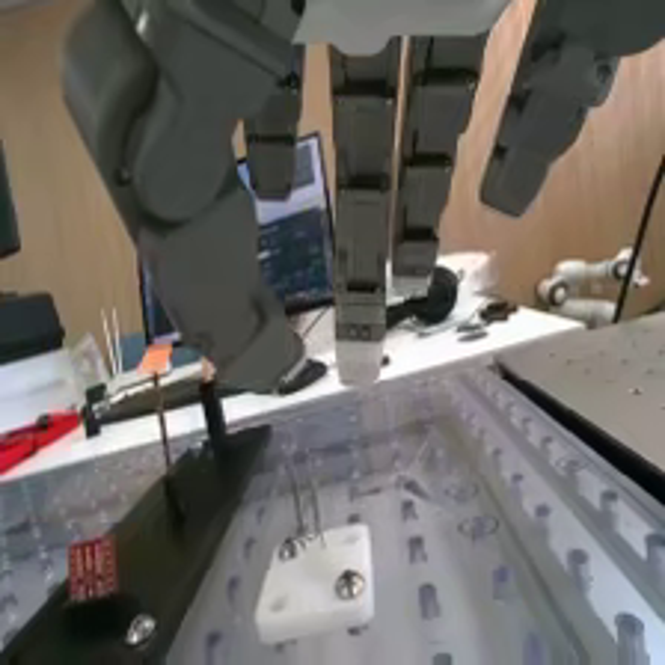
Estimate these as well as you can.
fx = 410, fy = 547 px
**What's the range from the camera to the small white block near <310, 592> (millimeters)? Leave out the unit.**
137

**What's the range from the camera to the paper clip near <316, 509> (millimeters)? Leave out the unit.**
202

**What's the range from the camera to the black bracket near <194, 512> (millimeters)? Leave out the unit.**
212

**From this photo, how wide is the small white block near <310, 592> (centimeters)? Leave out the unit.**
4.0

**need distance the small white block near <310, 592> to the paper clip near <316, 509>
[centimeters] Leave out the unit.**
6.4

